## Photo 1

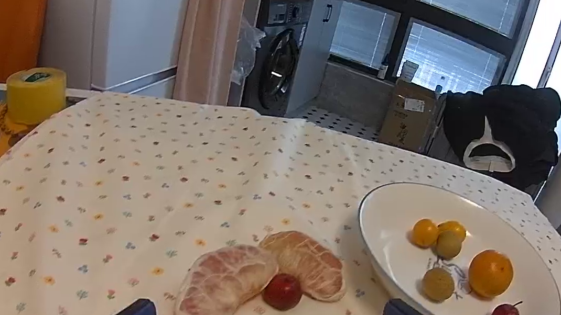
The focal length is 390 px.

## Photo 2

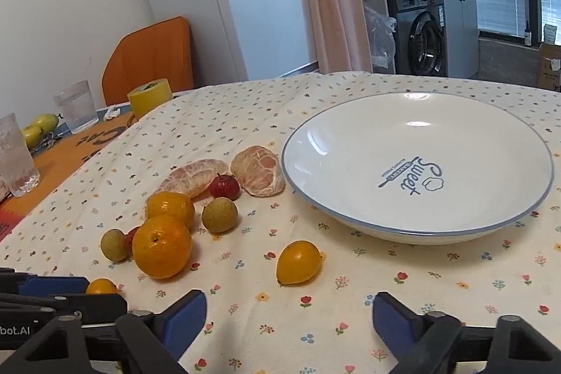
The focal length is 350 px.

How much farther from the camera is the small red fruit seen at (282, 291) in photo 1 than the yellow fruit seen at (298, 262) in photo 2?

5.7cm

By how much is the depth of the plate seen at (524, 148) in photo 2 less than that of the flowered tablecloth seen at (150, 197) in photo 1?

10.8cm

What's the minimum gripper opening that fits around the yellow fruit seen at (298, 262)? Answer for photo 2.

roughly 2.7cm

